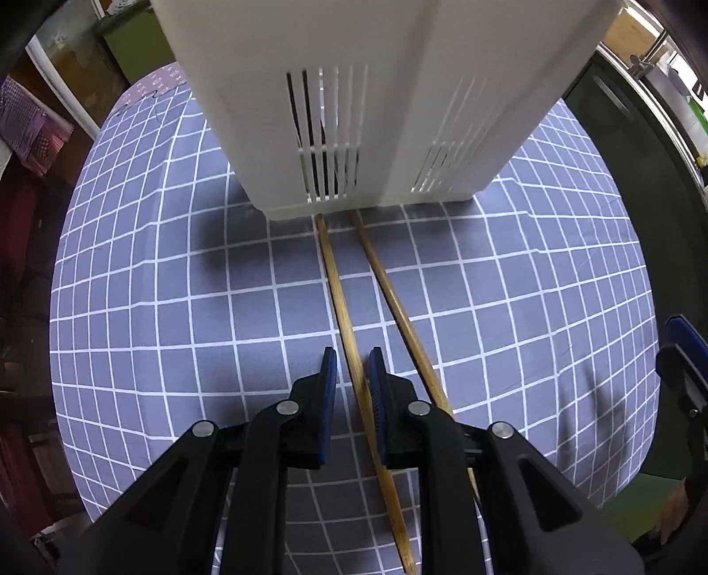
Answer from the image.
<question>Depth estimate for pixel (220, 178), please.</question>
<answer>The camera is 15.7 cm from pixel (220, 178).</answer>
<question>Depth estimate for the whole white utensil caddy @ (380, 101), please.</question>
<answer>The camera is 7.4 cm from the whole white utensil caddy @ (380, 101).</answer>
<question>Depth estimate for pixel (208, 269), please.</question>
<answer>The camera is 14.3 cm from pixel (208, 269).</answer>
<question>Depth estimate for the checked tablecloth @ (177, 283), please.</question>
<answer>The camera is 14.0 cm from the checked tablecloth @ (177, 283).</answer>
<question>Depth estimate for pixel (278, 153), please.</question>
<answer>The camera is 9.3 cm from pixel (278, 153).</answer>
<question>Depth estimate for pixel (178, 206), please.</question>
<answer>The camera is 15.2 cm from pixel (178, 206).</answer>
